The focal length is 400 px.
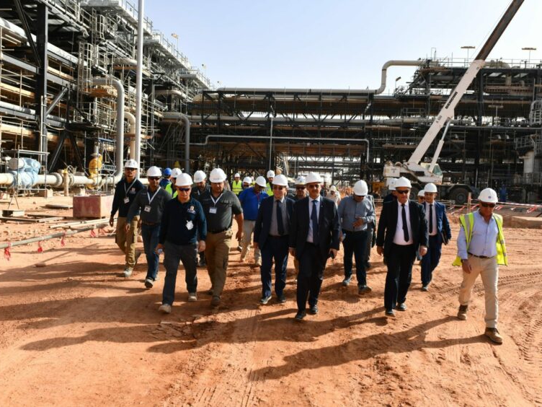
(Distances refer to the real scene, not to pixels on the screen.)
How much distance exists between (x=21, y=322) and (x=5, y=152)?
61.2ft

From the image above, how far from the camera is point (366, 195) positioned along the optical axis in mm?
7027

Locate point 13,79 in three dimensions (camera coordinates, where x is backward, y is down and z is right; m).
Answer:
(-21.68, -6.60, -13.75)

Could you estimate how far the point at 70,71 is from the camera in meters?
25.4

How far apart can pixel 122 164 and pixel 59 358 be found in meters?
19.9

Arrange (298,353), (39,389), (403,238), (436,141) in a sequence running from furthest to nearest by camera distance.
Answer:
1. (436,141)
2. (403,238)
3. (298,353)
4. (39,389)

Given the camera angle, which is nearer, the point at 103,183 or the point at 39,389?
the point at 39,389

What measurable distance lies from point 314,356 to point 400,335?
1.30 m

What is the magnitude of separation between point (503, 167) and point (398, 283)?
32.5 metres

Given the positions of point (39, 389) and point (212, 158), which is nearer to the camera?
point (39, 389)

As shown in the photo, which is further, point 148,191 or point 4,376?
point 148,191

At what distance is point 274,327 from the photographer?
4.95 m

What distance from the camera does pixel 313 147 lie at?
32788mm

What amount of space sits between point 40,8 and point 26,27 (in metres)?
1.66

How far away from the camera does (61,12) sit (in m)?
22.8

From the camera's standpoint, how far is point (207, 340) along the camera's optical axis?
178 inches

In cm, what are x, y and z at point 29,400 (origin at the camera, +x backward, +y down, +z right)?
(-325, 158, -193)

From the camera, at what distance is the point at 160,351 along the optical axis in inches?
166

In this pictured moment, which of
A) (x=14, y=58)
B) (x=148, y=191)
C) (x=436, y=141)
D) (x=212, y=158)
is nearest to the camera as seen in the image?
(x=148, y=191)

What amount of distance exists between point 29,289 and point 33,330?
5.65ft

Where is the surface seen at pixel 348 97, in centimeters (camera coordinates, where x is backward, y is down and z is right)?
(-3146, -823, 604)

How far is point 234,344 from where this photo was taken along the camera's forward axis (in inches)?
175

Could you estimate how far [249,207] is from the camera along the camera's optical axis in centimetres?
850
